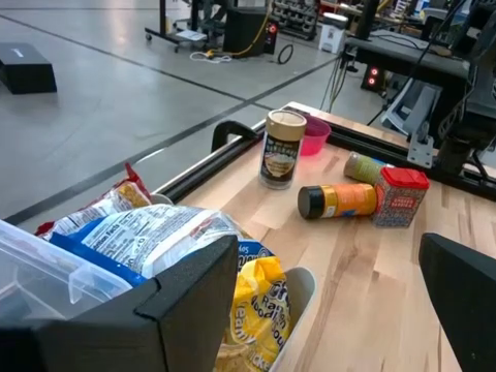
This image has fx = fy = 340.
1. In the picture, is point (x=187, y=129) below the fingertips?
No
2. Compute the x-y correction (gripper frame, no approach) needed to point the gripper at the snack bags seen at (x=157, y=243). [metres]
Left 0.113 metres and down 0.064 metres
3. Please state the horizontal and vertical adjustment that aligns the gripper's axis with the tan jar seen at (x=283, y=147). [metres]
Left 0.035 metres and down 0.054 metres
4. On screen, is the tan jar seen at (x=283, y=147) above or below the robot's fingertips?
Above
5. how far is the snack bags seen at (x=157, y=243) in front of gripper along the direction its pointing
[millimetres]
117 millimetres
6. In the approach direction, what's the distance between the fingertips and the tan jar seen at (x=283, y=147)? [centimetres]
38.4 centimetres
